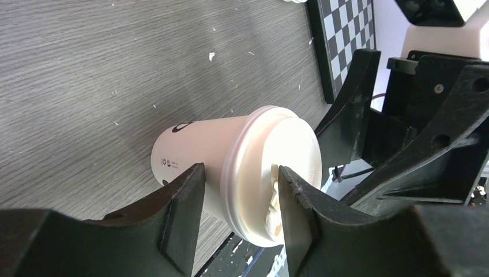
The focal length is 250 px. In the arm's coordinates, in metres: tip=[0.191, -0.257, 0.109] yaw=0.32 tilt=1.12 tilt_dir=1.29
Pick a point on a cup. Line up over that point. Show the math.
Cup: pixel (243, 145)
Where the gripper would land: (240, 169)
Offset right in the image: about -0.006 m
Offset up in the image: about 0.015 m
Image right, in the arm's axes = (cos(yaw), sin(yaw)) = (cos(0.32), sin(0.32)) = (0.949, 0.315)
Image up, in the arm's axes = (-sin(yaw), cos(yaw)) = (-0.315, 0.949)
Move = offset right * image right + offset up * image up = -0.006 * (0.949, 0.315) + 0.015 * (-0.315, 0.949) = (-0.010, 0.012) m
Goal = tip + move = (0.191, -0.257) + (-0.010, 0.012) = (0.181, -0.245) m
Length of the move = sqrt((-0.010)^2 + 0.012^2) = 0.016 m
Lined up to begin with (within 0.02 m)? 0.016 < 0.02, so yes
